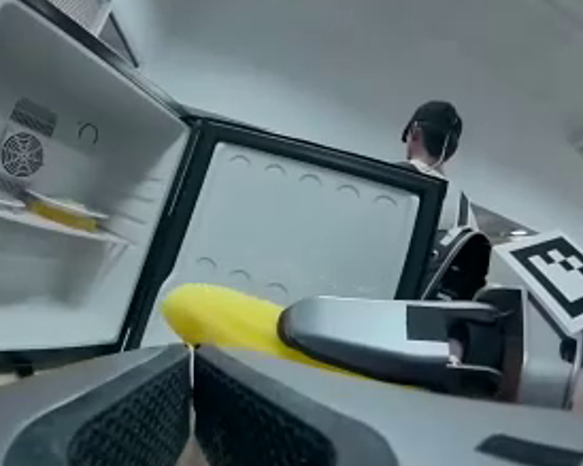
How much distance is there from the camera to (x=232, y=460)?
0.304ft

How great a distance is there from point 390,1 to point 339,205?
306.6 centimetres

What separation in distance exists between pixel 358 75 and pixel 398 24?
69.3 centimetres

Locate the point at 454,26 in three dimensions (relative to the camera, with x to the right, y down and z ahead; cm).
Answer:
(165.5, -183.1, 270.3)

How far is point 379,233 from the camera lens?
19.81 inches

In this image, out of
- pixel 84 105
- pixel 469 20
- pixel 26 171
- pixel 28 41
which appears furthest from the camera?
pixel 469 20

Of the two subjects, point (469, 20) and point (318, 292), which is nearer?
point (318, 292)

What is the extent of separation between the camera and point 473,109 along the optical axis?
3037 mm

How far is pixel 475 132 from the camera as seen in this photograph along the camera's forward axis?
3.085 m

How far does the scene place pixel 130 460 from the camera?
0.240 ft

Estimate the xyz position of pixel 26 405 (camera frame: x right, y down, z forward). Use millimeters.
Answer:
(-59, 45, 56)

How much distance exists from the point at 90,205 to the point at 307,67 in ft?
9.296

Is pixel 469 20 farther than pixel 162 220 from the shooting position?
Yes

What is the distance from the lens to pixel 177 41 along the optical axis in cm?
274.0

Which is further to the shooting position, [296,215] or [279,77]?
[279,77]

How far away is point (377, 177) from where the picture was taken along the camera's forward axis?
509mm

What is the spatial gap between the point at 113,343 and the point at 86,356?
0.180ft

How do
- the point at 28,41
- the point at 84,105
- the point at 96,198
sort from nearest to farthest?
the point at 28,41 → the point at 84,105 → the point at 96,198

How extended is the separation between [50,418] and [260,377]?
0.185 ft

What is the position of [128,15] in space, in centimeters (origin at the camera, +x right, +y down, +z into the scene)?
(-121.3, -175.5, 197.7)

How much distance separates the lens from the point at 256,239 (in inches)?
19.92

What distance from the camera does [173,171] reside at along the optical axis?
0.516 meters

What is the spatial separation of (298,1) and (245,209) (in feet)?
10.197
